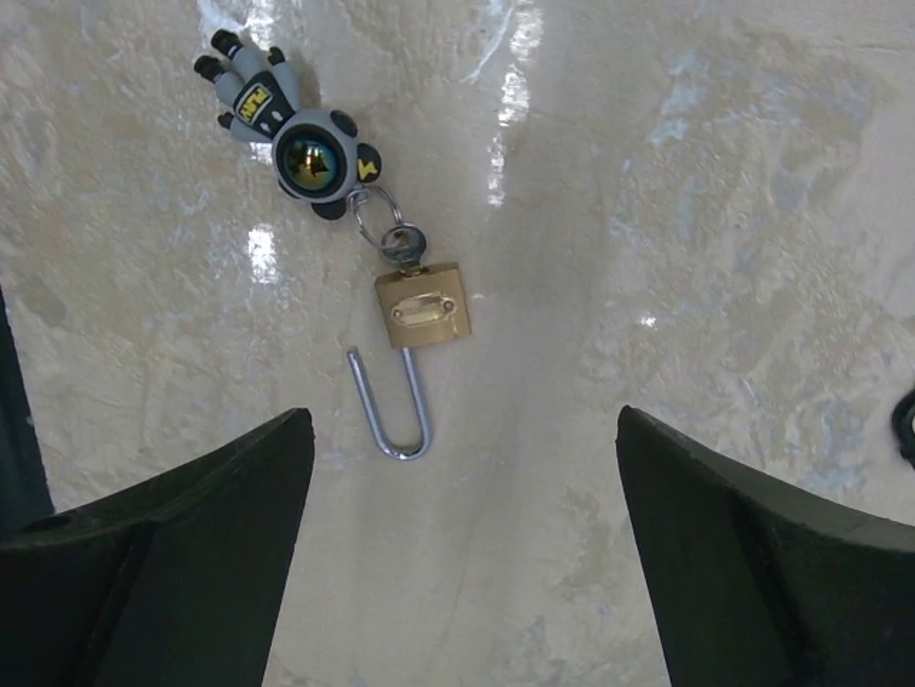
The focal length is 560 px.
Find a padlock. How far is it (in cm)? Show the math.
Pixel: (423, 301)
Opposite edges: (383, 314), (465, 298)
Apparent span = √((465 - 383)² + (314 - 298)²) = 84 px
True span ≈ 2.9 cm
Depth = focal length × true span / apparent span = 560 × 2.9 / 84 = 19.3 cm
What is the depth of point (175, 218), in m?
0.190
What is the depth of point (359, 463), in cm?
23.9
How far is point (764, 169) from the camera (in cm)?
19.7
